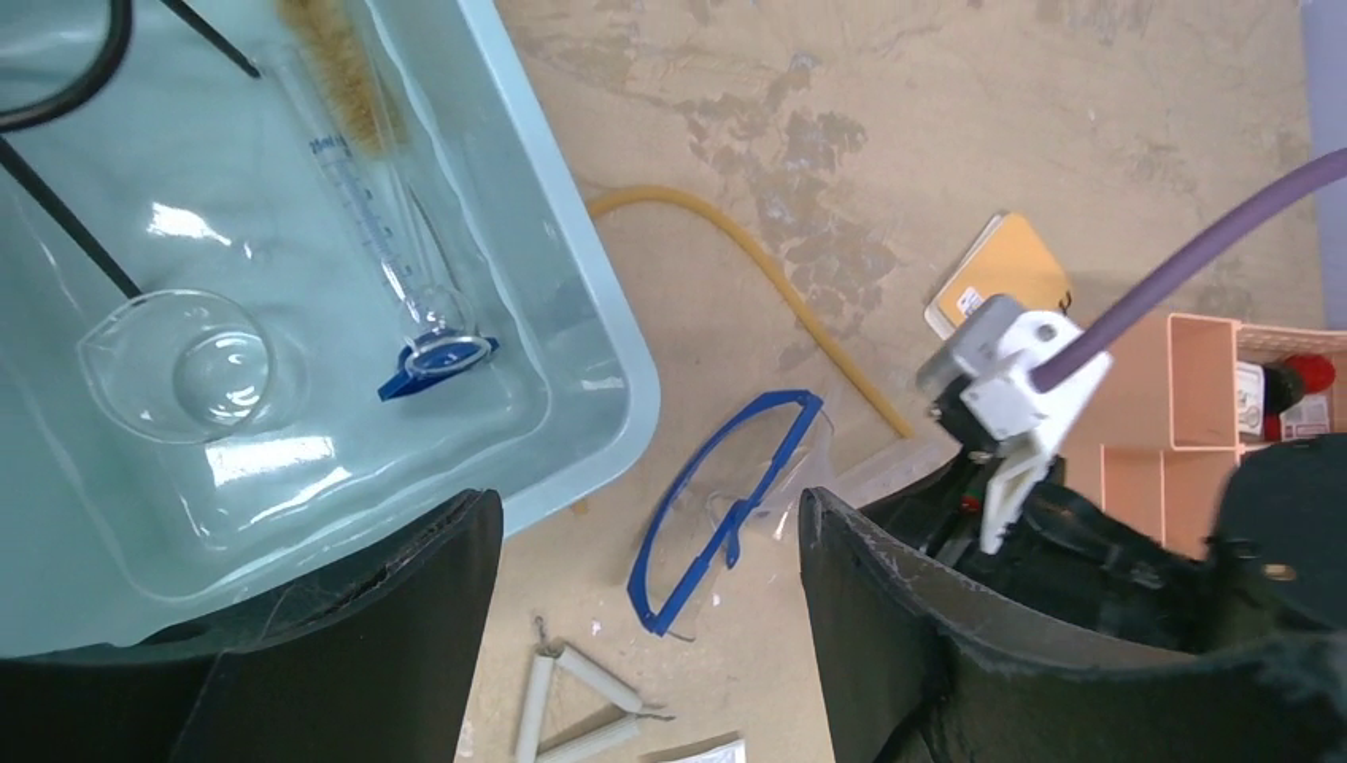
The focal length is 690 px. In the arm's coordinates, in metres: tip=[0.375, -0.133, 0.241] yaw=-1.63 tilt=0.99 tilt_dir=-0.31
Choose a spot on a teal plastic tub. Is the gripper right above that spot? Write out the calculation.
Teal plastic tub: pixel (151, 528)
Spot straight below the gripper: (572, 490)
Gap right in the picture ≈ -0.151 m
Gap up in the picture ≈ -0.020 m
Picture right, in the arm's axes = (cos(yaw), sin(yaw)) = (cos(-1.63), sin(-1.63)) = (-0.059, -0.998)
Picture up, in the arm's axes = (-sin(yaw), cos(yaw)) = (0.998, -0.059)
Move = gap right × picture right + gap up × picture up = -0.151 × (-0.059, -0.998) + (-0.020) × (0.998, -0.059) = (-0.011, 0.152) m
New position = tip + move = (0.375, -0.133) + (-0.011, 0.152) = (0.364, 0.019) m
Length of the move = √((-0.011)² + 0.152²) = 0.152 m
Lined up (within 0.02 m)? 0.152 ≥ 0.02, so no
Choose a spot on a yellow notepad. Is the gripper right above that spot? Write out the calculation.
Yellow notepad: pixel (1007, 266)
Spot straight below the gripper: (572, 490)
Gap right in the picture ≈ 0.330 m
Gap up in the picture ≈ 0.149 m
Picture right, in the arm's axes = (cos(yaw), sin(yaw)) = (cos(-1.63), sin(-1.63)) = (-0.059, -0.998)
Picture up, in the arm's axes = (-sin(yaw), cos(yaw)) = (0.998, -0.059)
Move = gap right × picture right + gap up × picture up = 0.330 × (-0.059, -0.998) + 0.149 × (0.998, -0.059) = (0.129, -0.338) m
New position = tip + move = (0.375, -0.133) + (0.129, -0.338) = (0.504, -0.471) m
Length of the move = √(0.129² + (-0.338)²) = 0.362 m
Lined up (within 0.02 m)? 0.362 ≥ 0.02, so no
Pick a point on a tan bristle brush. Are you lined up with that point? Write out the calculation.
Tan bristle brush: pixel (334, 64)
Spot straight below the gripper: (572, 490)
Gap right in the picture ≈ -0.094 m
Gap up in the picture ≈ 0.196 m
Picture right, in the arm's axes = (cos(yaw), sin(yaw)) = (cos(-1.63), sin(-1.63)) = (-0.059, -0.998)
Picture up, in the arm's axes = (-sin(yaw), cos(yaw)) = (0.998, -0.059)
Move = gap right × picture right + gap up × picture up = -0.094 × (-0.059, -0.998) + 0.196 × (0.998, -0.059) = (0.201, 0.082) m
New position = tip + move = (0.375, -0.133) + (0.201, 0.082) = (0.576, -0.051) m
Length of the move = √(0.201² + 0.082²) = 0.217 m
Lined up (within 0.02 m)? 0.217 ≥ 0.02, so no
